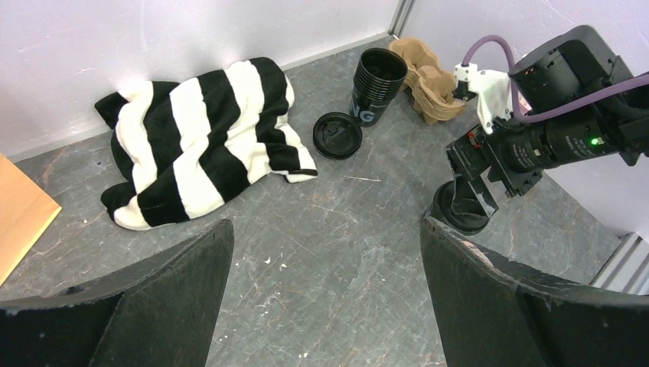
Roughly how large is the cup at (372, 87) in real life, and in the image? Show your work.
True size ~ 14.3 cm
Edge pixels: (356, 120), (390, 51)
Size in the image = sqrt((390 - 356)**2 + (120 - 51)**2) = 77 px
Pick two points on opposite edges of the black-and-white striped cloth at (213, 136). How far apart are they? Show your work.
True size ~ 29.2 cm
Edge pixels: (117, 165), (287, 115)
Size in the image = sqrt((287 - 117)**2 + (165 - 115)**2) = 177 px
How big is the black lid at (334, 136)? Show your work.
True size ~ 9.2 cm
Edge pixels: (313, 136), (361, 136)
Size in the image = 361 - 313 = 48 px
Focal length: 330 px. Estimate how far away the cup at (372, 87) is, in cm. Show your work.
Distance from the camera = focal length * true size / size in the image = 330 * 14.3 / 77 = 61.3 cm
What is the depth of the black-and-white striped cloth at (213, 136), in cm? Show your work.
Distance from the camera = focal length * true size / size in the image = 330 * 29.2 / 177 = 54.4 cm
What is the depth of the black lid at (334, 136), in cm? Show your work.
Distance from the camera = focal length * true size / size in the image = 330 * 9.2 / 48 = 63.2 cm
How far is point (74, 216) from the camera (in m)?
0.489
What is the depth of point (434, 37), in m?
0.843
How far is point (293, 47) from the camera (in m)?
0.743
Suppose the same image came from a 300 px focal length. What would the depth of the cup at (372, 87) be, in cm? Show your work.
Distance from the camera = focal length * true size / size in the image = 300 * 14.3 / 77 = 55.7 cm
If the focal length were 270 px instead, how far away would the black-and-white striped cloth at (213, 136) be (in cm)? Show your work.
Distance from the camera = focal length * true size / size in the image = 270 * 29.2 / 177 = 44.5 cm
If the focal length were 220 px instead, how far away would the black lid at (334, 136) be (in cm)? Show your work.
Distance from the camera = focal length * true size / size in the image = 220 * 9.2 / 48 = 42.2 cm
